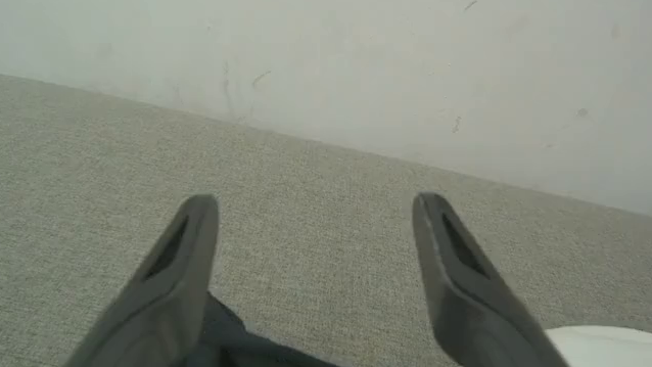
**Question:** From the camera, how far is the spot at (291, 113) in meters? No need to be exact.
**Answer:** 0.58 m

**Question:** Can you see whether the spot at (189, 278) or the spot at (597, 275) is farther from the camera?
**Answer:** the spot at (597, 275)

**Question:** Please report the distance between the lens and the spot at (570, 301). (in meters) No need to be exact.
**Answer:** 0.30 m

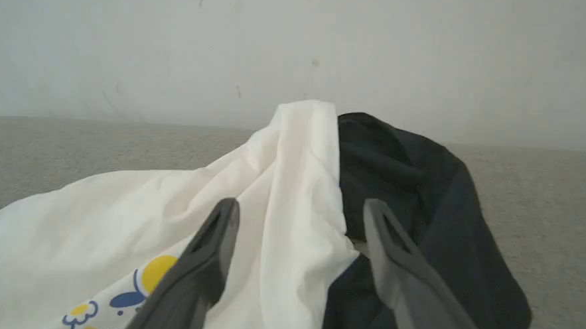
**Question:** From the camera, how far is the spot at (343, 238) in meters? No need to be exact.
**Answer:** 0.21 m

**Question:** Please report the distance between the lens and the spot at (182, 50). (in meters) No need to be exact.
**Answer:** 0.49 m

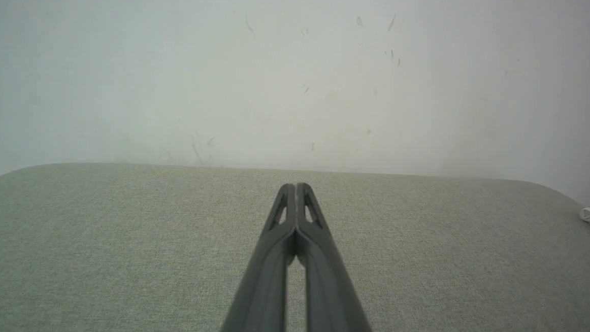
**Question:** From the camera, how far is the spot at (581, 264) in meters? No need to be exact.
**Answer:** 0.29 m

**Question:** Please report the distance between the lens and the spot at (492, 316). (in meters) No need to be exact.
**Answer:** 0.22 m

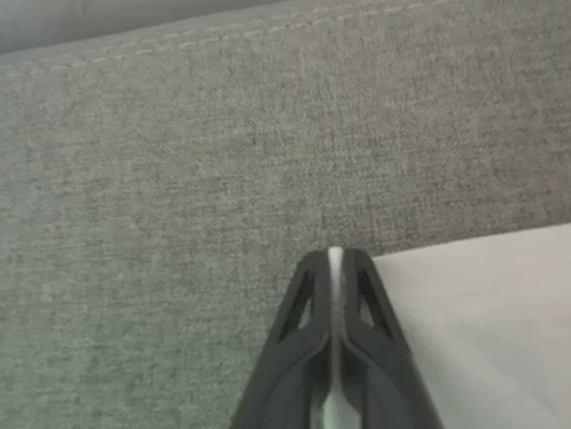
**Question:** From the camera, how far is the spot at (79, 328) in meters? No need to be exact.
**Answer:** 0.12 m

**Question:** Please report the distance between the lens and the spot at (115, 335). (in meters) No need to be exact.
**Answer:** 0.12 m

